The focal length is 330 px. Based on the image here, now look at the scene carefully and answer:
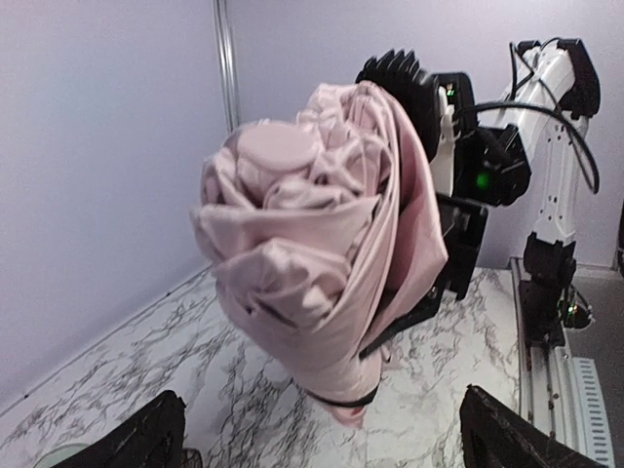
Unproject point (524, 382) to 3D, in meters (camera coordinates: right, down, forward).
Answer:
(0.282, 0.195, 0.362)

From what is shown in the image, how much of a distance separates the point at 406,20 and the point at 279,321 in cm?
74.4

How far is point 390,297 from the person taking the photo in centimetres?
10.2

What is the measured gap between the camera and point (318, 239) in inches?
3.02

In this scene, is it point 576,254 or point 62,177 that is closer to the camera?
point 62,177

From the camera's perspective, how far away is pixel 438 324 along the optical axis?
1.683 ft

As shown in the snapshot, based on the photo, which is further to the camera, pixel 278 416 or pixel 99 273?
pixel 99 273

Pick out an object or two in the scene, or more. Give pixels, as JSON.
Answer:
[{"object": "thin black strap", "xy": [358, 402]}]

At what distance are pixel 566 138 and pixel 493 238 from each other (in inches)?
14.31

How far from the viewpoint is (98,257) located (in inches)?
22.45

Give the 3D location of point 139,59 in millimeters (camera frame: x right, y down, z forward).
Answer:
(-403, -408, 592)

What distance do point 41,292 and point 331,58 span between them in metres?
0.800

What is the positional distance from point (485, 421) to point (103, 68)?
2.551 feet

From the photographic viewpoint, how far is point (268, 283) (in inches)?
2.89

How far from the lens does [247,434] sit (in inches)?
13.85

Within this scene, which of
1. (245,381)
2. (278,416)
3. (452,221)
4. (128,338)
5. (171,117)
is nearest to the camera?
(452,221)

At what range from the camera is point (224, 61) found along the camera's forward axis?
2.676ft

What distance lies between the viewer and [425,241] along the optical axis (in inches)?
3.74
